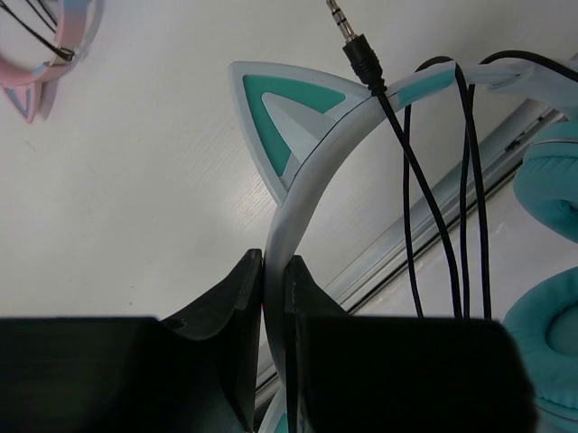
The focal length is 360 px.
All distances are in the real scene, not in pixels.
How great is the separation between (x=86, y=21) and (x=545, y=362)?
447 mm

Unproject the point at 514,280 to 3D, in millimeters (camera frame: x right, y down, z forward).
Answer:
(217, 59, 338)

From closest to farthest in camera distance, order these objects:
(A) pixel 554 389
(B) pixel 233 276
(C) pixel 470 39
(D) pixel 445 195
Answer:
(B) pixel 233 276 → (A) pixel 554 389 → (C) pixel 470 39 → (D) pixel 445 195

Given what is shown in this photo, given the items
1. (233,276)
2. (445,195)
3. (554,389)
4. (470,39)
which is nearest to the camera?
(233,276)

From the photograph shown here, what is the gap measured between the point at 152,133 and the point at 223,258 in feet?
0.521

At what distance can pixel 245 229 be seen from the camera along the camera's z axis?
0.392m

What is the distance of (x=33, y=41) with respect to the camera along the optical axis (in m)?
0.376

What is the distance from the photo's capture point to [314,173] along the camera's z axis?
0.125 metres

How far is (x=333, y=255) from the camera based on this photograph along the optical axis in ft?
1.243

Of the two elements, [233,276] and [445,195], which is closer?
[233,276]

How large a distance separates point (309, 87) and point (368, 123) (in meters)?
0.024

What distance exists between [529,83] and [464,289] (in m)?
0.254

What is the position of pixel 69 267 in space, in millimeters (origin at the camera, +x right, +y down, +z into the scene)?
(-293, 64, 468)

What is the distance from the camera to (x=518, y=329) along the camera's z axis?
16.3 centimetres

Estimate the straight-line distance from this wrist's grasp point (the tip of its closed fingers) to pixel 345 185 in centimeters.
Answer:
21.8

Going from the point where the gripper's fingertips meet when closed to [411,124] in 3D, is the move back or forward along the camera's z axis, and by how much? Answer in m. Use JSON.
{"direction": "forward", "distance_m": 0.173}

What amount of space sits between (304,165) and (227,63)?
0.262 metres

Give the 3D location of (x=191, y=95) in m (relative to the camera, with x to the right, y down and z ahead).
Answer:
(-0.098, -0.127, 0.359)

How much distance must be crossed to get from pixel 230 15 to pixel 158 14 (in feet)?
0.246

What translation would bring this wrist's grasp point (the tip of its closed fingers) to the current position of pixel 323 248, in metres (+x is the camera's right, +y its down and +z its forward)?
(0.043, 0.014, 0.229)

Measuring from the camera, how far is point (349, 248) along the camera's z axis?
0.373m

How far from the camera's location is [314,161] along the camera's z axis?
0.408ft

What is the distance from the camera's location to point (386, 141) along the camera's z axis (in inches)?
13.04

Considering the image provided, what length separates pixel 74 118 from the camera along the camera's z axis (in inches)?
15.64

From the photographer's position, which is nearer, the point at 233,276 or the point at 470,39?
the point at 233,276

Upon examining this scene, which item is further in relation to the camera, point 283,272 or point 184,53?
point 184,53

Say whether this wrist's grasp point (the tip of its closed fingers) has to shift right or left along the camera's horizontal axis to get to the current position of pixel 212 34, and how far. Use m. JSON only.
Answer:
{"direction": "left", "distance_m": 0.067}
